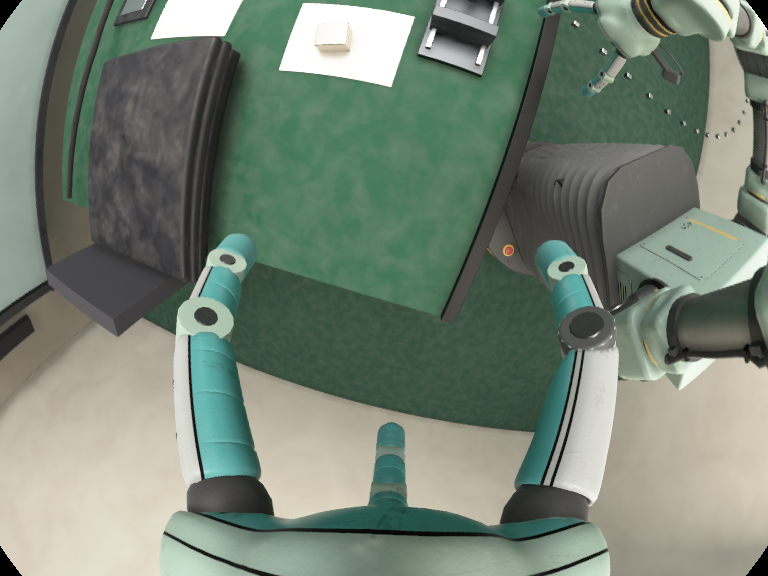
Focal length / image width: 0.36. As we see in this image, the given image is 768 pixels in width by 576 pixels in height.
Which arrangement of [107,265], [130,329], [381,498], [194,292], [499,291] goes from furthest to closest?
1. [130,329]
2. [499,291]
3. [107,265]
4. [381,498]
5. [194,292]

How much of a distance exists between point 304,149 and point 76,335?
7.892 feet

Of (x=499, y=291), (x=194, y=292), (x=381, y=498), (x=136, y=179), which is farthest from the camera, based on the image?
(x=499, y=291)

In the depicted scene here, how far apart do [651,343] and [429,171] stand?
1.410 feet

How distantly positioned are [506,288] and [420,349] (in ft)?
1.905

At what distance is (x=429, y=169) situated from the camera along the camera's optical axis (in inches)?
18.22

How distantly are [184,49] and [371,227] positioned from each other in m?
0.491

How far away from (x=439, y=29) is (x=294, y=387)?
6.252 ft

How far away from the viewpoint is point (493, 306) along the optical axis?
54.72 inches

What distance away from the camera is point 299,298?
4.772 feet

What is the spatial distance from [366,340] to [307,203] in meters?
1.130

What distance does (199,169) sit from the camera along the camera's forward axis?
1.227 feet

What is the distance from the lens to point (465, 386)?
1.645 meters

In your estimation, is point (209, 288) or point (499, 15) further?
point (499, 15)

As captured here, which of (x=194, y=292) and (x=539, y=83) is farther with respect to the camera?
(x=539, y=83)

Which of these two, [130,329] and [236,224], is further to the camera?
[130,329]

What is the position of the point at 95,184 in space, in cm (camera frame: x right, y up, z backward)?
(-65.0, 23.3, -35.2)

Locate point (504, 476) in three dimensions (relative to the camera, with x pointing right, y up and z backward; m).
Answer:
(0.802, -1.254, -1.440)

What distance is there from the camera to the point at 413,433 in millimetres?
1649

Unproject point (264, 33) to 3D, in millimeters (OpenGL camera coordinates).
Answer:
(-236, 503, -351)

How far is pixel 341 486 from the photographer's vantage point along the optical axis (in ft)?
3.929

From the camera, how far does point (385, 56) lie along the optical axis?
1.224 feet

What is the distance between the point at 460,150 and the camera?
1.452 feet
